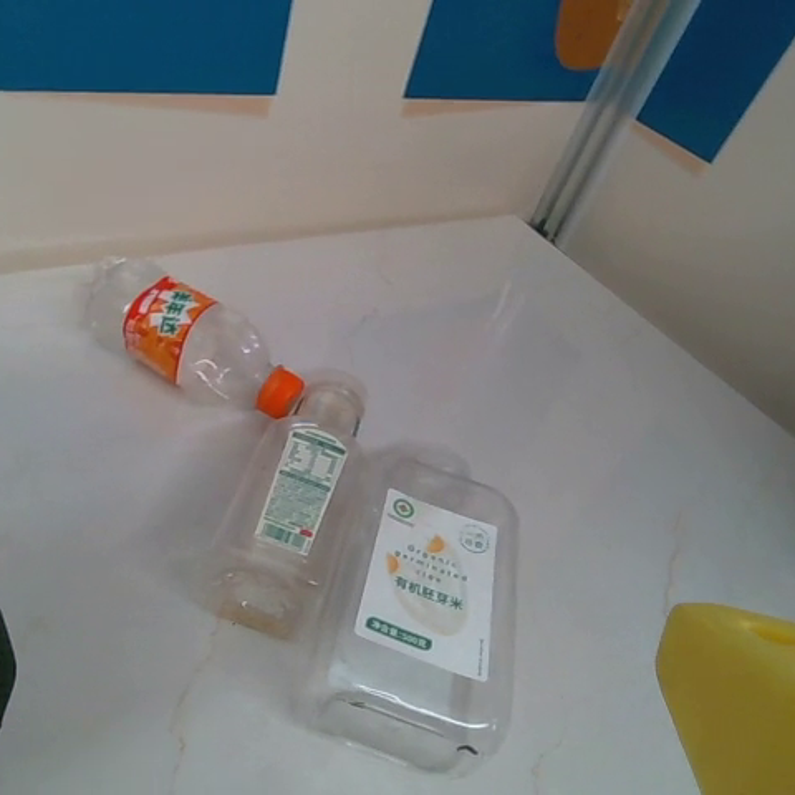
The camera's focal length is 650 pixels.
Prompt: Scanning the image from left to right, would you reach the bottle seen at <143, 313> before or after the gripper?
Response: before

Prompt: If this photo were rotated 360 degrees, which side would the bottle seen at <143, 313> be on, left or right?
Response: left

